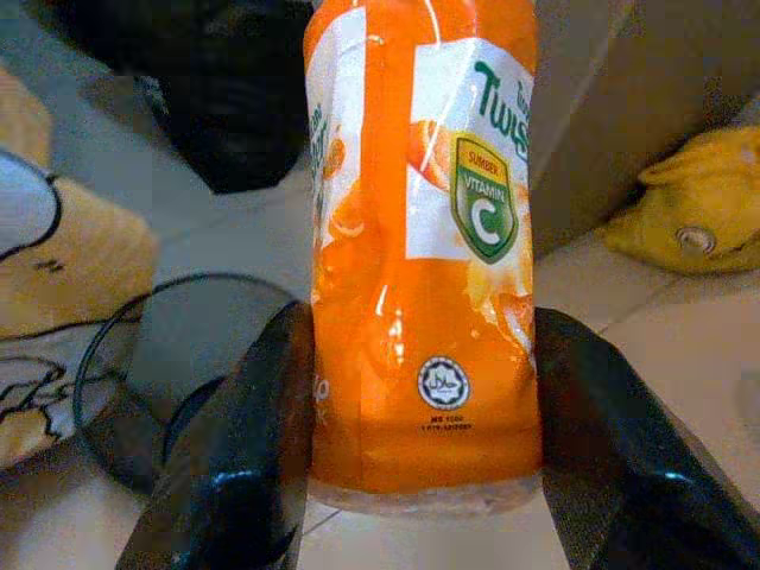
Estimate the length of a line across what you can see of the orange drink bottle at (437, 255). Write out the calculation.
True size: about 4.1 cm
Opposite edges: (314, 257), (531, 254)
Apparent size = sqrt((531 - 314)^2 + (257 - 254)^2) = 217 px
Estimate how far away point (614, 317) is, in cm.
84.0
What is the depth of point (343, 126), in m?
0.090
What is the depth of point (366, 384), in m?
0.078
